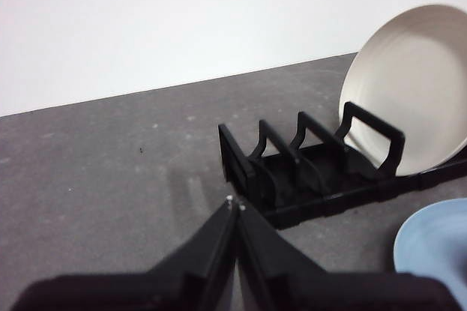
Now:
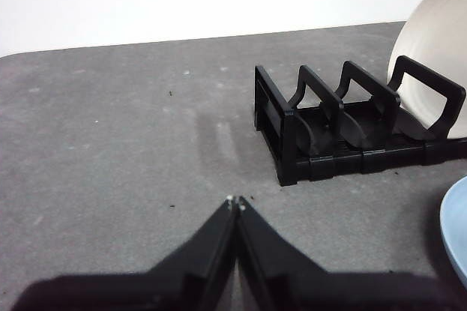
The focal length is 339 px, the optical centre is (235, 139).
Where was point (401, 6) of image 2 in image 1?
[349, 40]
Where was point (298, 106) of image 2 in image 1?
[263, 155]
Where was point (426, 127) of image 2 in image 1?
[377, 166]
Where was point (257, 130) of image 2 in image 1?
[227, 181]
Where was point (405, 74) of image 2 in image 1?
[354, 117]
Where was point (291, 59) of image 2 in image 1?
[254, 102]
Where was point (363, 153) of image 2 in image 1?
[324, 198]
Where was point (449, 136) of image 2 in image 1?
[397, 174]
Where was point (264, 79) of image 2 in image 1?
[227, 138]
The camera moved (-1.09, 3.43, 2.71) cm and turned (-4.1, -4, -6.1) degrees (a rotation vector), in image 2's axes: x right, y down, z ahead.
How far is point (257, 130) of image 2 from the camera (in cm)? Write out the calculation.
Match in image 1: (227, 181)
Lens distortion: small
With the camera's turn undone = (227, 181) rotated by (4.1, 4, 6.1) degrees = (248, 157)
Disparity in y = 157 - 130 = 27 px
Pixels from centre = 157 - 139 = 18 px
Depth = (focal length · move down - pixels from centre · move ahead) / disparity = (339 · 3.43 - 18 · 2.71) / 27 = (1162.77 - 48.78) / 27 = 1113.99 / 27 = 41.3 cm
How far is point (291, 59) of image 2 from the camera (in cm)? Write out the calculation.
Match in image 1: (254, 102)
Lens distortion: small
With the camera's turn undone = (254, 102) rotated by (4.1, 4, 6.1) degrees = (283, 80)
Disparity in y = 80 - 59 = 21 px
Pixels from centre = 80 - 139 = -59 px
Depth = (focal length · move down - pixels from centre · move ahead) / disparity = (339 · 3.43 - (-59) · 2.71) / 21 = (1162.77 - (-159.89)) / 21 = 1322.66 / 21 = 63.0 cm
